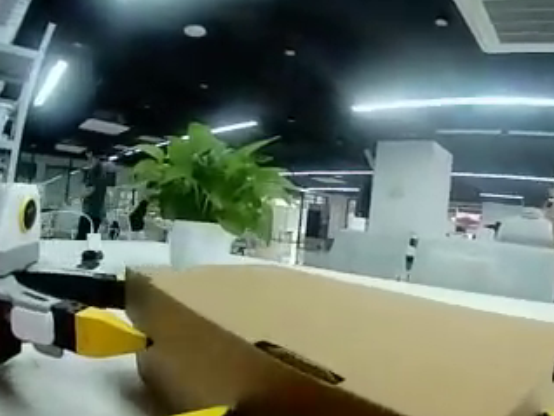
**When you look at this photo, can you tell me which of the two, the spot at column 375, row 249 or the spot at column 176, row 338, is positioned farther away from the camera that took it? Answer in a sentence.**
The spot at column 375, row 249 is the more distant one.

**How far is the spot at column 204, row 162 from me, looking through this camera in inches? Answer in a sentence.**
Its depth is about 27.9in.

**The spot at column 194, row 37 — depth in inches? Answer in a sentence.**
Its depth is about 122.6in.

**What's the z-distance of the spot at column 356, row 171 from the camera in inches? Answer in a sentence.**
I'd say 192.5in.

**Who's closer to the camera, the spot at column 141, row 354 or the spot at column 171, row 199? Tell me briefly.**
Should be the spot at column 141, row 354.

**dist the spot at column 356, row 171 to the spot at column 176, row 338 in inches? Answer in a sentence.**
The distance is about 192.1in.

